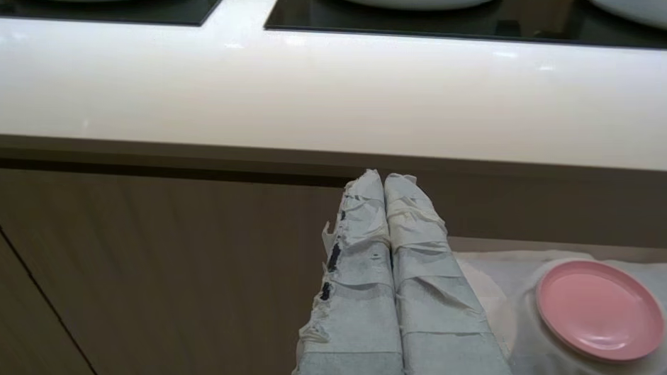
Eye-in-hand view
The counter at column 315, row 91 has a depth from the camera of 51 cm.
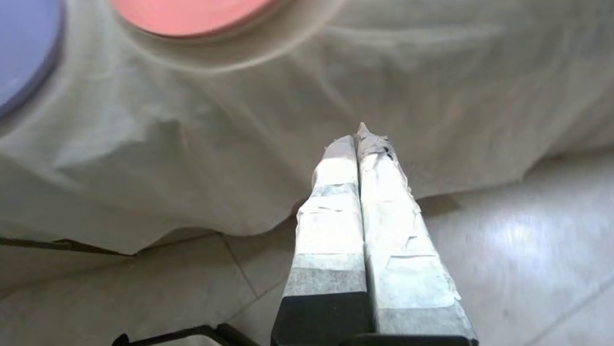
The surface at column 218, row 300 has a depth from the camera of 76 cm.
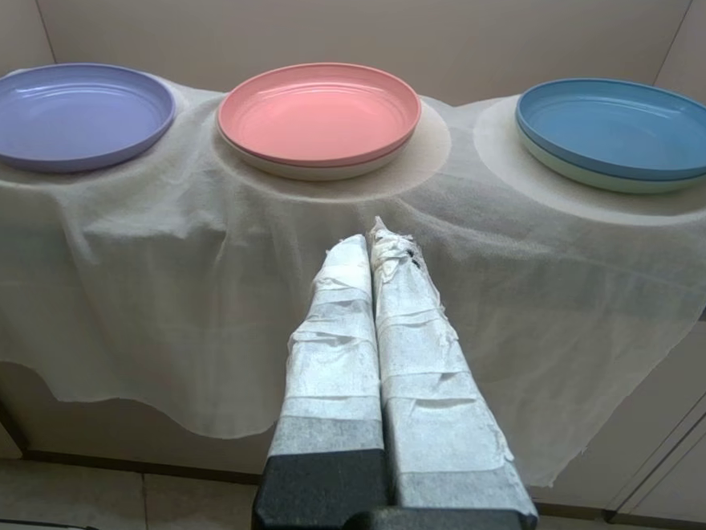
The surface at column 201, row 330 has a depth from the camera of 48 cm.
